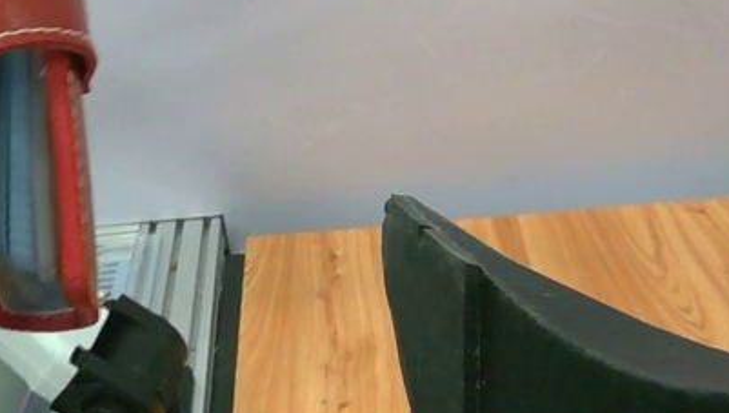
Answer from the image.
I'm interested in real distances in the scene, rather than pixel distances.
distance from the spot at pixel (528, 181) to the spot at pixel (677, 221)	0.133 meters.
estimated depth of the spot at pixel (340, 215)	0.841 meters.
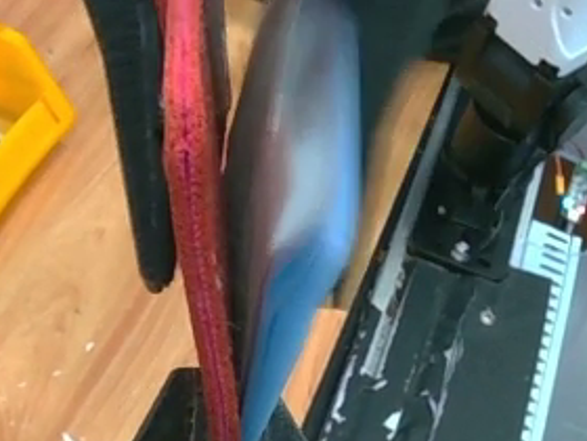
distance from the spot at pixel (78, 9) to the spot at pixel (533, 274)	0.400 meters.
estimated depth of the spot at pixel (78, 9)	0.716 meters.
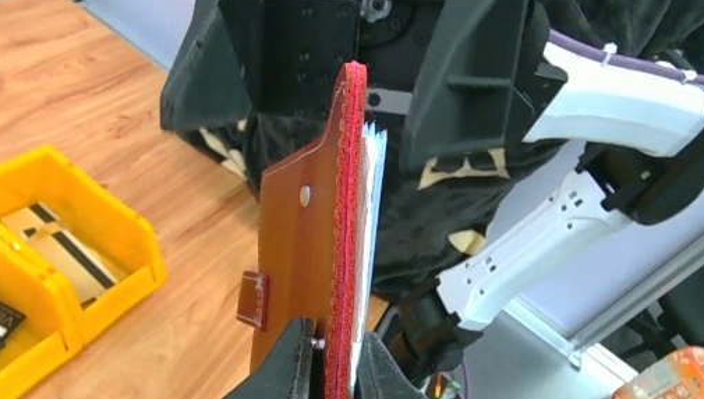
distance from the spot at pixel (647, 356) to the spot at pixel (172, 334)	2.356 meters.
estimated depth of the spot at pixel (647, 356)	2.441 meters.
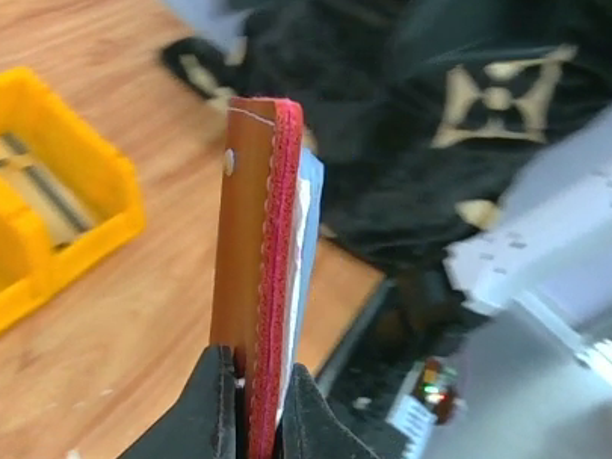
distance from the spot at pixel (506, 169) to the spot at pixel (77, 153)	0.442 meters.
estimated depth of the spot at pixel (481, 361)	0.813 meters.
